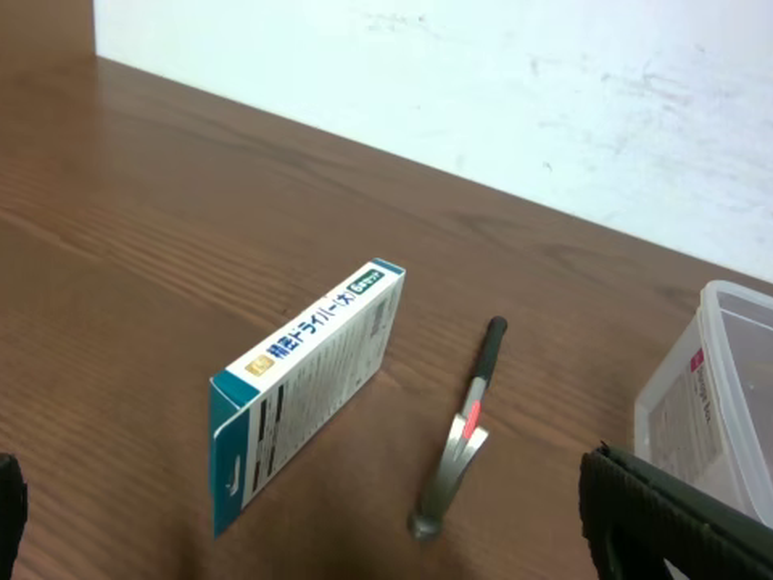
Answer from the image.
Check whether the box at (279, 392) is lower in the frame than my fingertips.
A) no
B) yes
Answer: A
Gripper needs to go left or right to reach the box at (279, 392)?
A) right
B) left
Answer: B
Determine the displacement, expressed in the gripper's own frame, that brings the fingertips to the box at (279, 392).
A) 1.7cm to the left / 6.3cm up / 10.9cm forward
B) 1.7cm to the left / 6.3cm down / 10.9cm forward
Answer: B
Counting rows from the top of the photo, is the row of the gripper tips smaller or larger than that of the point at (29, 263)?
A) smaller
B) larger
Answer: B
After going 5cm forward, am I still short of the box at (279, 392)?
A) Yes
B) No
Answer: A
